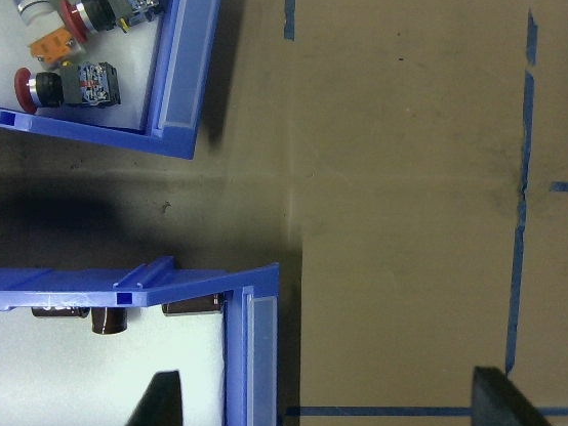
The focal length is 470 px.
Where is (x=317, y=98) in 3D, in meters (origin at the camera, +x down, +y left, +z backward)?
(-0.111, -0.032, -0.460)

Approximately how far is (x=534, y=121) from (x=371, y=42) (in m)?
0.181

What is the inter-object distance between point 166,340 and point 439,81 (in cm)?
36.5

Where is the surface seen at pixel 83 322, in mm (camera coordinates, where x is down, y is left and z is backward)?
(103, 190, -453)

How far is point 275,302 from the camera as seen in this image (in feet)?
1.297

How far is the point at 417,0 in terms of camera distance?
1.488ft

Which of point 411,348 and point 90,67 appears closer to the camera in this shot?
point 90,67

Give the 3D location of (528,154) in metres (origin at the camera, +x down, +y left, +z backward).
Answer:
(-0.059, -0.245, -0.470)

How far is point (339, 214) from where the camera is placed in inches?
18.54

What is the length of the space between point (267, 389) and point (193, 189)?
19.8 centimetres

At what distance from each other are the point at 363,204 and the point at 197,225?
0.544 feet

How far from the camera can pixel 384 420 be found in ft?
1.615

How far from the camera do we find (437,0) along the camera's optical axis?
45.4cm

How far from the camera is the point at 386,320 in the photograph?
0.482 m

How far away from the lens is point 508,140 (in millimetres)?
468

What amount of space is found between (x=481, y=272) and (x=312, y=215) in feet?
0.599

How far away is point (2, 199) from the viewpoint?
1.514 feet

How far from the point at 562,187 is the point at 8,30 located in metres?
0.560

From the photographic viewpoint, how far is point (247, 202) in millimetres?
468
